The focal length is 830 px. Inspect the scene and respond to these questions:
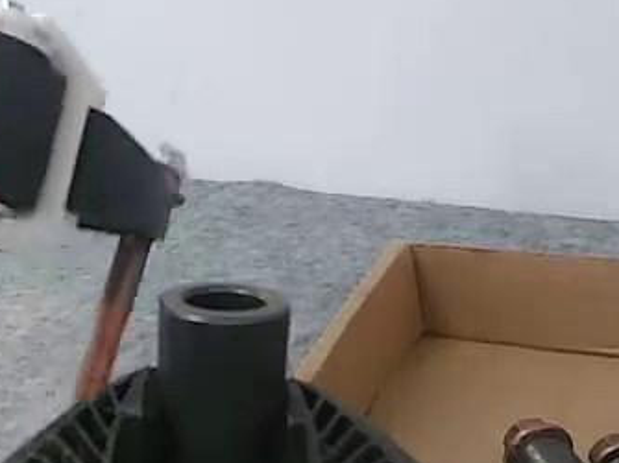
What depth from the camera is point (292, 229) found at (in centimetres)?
45.3

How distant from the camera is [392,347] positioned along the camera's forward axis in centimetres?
30.6

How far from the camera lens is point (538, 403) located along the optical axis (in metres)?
0.289

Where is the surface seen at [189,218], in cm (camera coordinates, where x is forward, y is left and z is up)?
(48.0, 7.0, 0.8)

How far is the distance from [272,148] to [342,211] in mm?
70

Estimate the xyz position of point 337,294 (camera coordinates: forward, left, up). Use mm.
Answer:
(378, -13, -29)

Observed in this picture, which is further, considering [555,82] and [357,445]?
[555,82]

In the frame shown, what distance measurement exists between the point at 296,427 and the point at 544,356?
0.221 meters

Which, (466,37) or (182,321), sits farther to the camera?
(466,37)

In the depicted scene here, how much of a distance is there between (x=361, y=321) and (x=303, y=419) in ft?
0.548

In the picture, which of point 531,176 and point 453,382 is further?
point 531,176

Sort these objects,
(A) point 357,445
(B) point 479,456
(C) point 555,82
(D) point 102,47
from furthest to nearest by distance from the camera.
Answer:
(D) point 102,47
(C) point 555,82
(B) point 479,456
(A) point 357,445

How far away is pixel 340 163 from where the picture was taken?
1.620ft

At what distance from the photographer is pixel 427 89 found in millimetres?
453

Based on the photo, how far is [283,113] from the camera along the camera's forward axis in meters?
0.499

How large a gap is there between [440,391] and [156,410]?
195 millimetres

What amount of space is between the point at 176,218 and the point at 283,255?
0.090 m

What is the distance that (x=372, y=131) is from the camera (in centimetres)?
47.7

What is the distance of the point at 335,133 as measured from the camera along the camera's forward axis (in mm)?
489

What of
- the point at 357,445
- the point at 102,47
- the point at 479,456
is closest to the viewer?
the point at 357,445

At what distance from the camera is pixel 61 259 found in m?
0.444

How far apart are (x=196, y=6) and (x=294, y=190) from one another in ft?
0.415

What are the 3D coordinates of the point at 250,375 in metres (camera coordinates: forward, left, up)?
(0.114, 0.008, -0.020)
